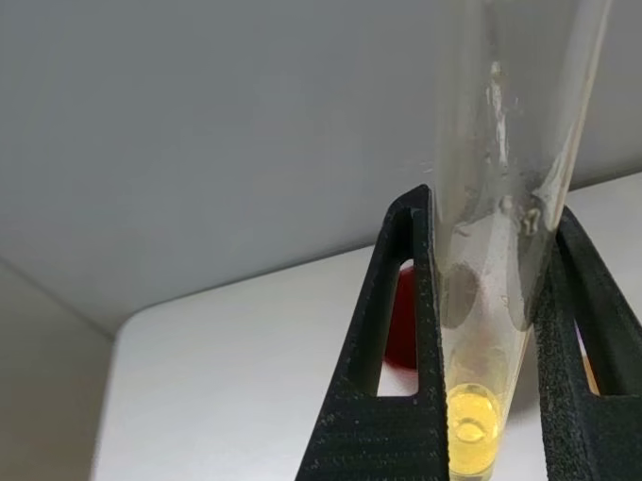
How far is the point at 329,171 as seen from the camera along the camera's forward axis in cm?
49.0

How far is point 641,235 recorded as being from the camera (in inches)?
17.95

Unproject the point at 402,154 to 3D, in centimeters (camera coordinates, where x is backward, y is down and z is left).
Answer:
(-47.8, -6.8, -6.6)

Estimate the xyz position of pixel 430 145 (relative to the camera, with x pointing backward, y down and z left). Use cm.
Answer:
(-47.2, -7.5, -8.7)

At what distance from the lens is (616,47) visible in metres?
0.401

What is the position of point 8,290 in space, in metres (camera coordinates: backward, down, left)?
(-0.583, 0.043, 0.266)

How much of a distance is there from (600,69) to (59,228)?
1.430ft

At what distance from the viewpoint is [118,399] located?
56.9cm

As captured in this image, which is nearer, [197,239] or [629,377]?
[629,377]

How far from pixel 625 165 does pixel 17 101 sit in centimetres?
46.1

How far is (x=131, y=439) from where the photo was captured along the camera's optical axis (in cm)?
53.9

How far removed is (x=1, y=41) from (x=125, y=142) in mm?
95

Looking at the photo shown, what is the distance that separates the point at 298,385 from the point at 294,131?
20.3 centimetres

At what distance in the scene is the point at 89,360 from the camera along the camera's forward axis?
0.693m

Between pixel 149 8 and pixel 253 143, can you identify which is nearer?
pixel 149 8

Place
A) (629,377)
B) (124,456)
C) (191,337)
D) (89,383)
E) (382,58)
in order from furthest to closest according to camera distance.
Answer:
(89,383) → (191,337) → (124,456) → (382,58) → (629,377)

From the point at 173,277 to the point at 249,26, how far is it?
0.897 feet

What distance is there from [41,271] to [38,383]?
216mm

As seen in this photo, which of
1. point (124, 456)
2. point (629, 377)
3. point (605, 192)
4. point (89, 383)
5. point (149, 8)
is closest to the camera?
point (629, 377)

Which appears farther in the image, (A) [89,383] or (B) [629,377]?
(A) [89,383]

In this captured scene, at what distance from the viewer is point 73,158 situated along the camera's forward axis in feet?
1.527

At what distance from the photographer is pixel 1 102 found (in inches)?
16.75

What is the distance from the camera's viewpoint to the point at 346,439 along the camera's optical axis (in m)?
0.076
